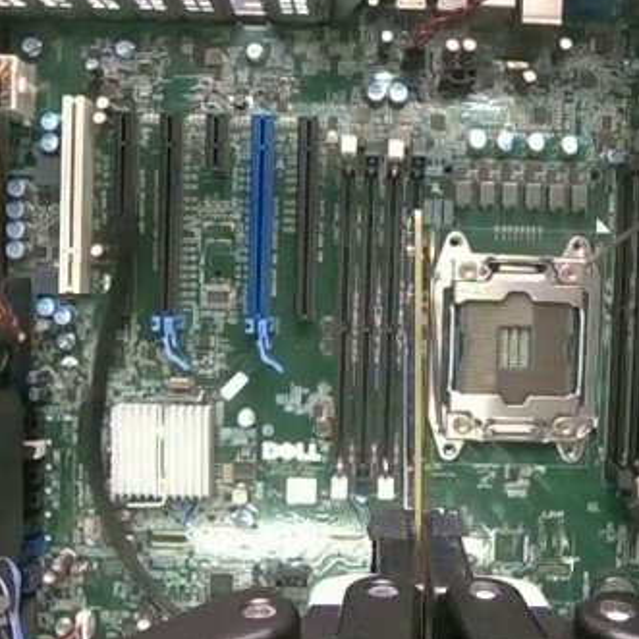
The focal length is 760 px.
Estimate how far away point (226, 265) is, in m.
0.344
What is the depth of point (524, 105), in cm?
34.4
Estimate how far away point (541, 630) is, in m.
0.101
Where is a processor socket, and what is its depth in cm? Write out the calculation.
Position in the image: (516, 317)
Opposite edges: (511, 441), (516, 255)
Apparent size = √((516 − 511)² + (441 − 255)²) = 186 px
Physical size ≈ 8.4 cm
Distance from the camera = focal length × physical size ÷ apparent size = 760 × 8.4 ÷ 186 = 34.3 cm
